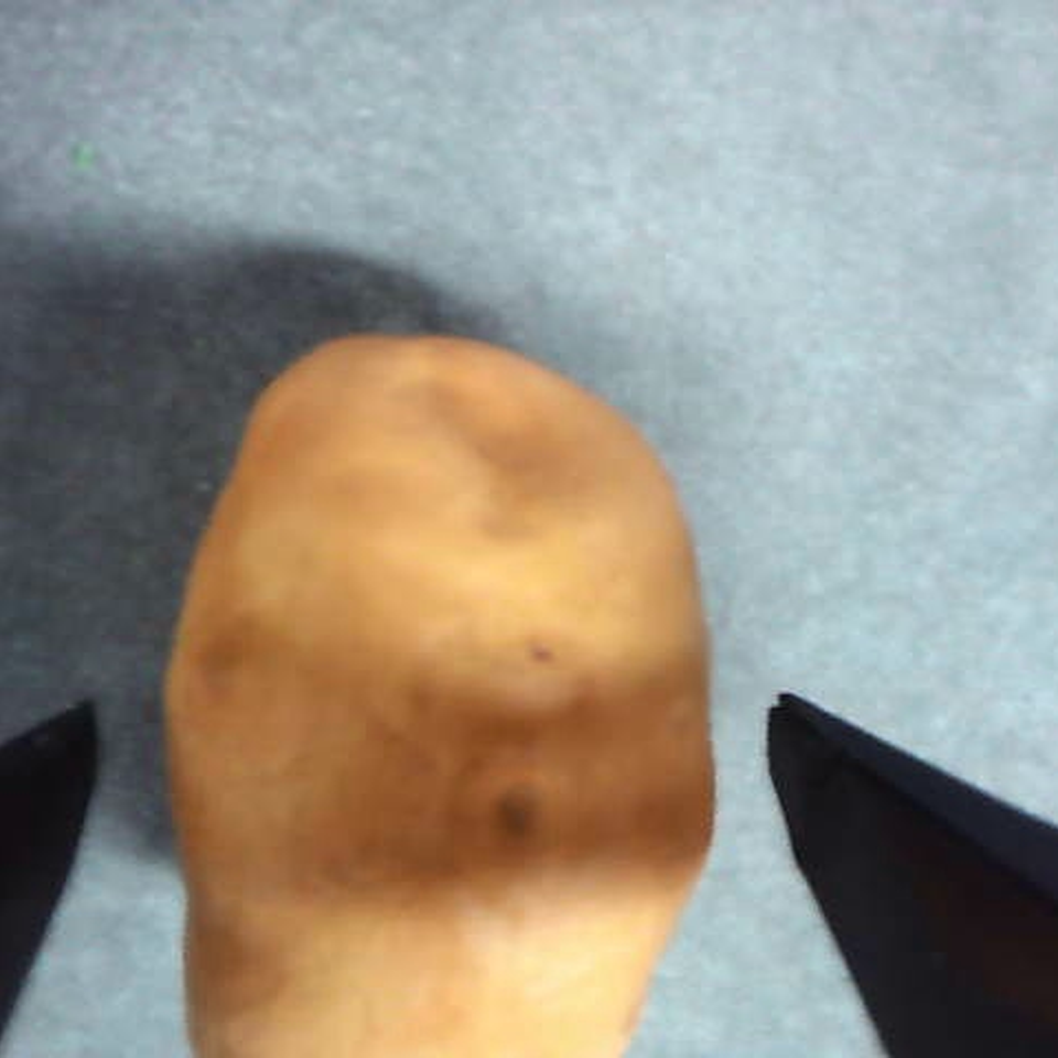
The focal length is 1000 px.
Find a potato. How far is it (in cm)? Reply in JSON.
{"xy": [441, 706], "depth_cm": 9.2}
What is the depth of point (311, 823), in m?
0.092
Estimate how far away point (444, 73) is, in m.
0.130
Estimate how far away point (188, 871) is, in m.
0.103
